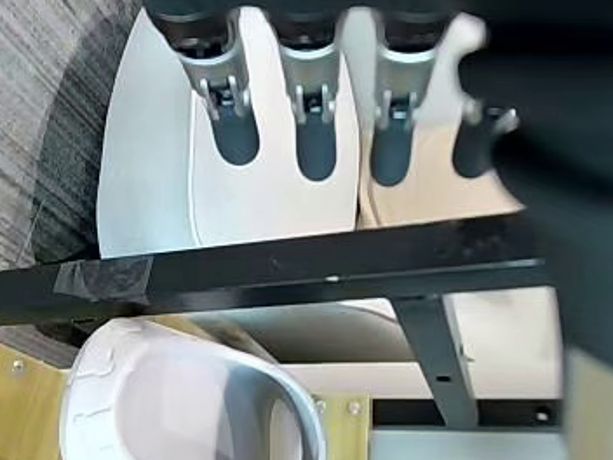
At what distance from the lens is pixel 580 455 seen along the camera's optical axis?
8.5cm

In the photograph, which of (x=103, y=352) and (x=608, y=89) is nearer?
(x=608, y=89)

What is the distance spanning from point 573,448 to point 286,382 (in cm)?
23.4

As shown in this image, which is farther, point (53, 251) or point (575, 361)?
point (53, 251)

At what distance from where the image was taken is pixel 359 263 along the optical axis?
0.216 metres

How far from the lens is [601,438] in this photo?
0.076 meters

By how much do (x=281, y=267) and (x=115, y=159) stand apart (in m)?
0.509

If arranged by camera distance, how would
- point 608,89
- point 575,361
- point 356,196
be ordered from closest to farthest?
point 608,89 → point 575,361 → point 356,196

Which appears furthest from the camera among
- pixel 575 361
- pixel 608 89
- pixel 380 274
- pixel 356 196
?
pixel 356 196

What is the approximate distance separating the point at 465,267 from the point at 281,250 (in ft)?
0.263

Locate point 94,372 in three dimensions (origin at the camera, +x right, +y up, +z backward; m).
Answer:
(-0.085, -0.059, -0.234)

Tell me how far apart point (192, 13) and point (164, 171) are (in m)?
0.557

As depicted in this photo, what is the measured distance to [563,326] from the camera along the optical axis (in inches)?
2.88

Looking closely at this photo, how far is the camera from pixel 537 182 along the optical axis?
6.3 centimetres

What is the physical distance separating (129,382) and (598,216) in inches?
8.69

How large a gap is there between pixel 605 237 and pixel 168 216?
0.598m

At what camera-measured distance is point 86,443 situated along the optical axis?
227 mm

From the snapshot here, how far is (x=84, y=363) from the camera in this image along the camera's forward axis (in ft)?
0.779

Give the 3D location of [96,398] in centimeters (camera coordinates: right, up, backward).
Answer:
(-8.3, -6.8, -22.9)

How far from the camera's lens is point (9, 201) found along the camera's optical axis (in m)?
0.717

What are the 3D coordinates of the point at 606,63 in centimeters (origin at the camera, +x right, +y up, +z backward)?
(2.9, 1.6, -4.9)

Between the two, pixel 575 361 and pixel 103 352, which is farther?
pixel 103 352

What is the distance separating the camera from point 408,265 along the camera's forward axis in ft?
0.677
